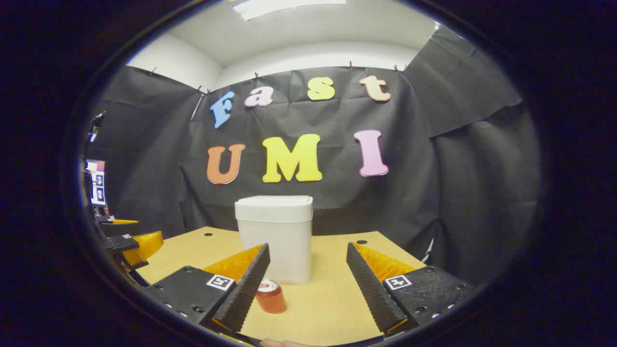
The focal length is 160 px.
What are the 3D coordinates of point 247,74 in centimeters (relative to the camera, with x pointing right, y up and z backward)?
(-62.0, 115.3, -106.5)

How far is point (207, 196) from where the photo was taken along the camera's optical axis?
2.906ft

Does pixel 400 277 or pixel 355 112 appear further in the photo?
pixel 355 112

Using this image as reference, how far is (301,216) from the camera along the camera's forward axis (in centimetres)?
33.7

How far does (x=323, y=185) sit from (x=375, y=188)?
0.933 ft

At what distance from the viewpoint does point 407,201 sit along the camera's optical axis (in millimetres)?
748

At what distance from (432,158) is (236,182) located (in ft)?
3.95

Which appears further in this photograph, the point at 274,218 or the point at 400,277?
the point at 274,218

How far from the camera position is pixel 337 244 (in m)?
0.68

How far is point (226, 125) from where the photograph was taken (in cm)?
93.7

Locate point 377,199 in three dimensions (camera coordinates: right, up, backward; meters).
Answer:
(0.357, -0.122, -0.785)

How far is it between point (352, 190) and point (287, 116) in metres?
0.65

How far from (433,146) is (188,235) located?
5.197ft

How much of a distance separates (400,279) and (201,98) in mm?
1721

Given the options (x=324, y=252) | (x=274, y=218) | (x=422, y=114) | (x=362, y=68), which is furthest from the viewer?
(x=362, y=68)

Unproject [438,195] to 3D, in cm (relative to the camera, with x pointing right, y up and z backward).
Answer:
(76.5, -10.9, -69.1)

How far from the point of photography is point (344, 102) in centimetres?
85.6

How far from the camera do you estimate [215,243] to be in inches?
24.33

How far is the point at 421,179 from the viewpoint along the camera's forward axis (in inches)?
28.58

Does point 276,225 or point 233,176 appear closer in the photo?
point 276,225

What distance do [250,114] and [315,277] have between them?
110.6 centimetres

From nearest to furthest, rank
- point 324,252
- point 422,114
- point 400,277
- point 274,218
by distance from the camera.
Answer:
point 400,277 → point 274,218 → point 324,252 → point 422,114

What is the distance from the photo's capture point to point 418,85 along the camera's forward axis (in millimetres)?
642
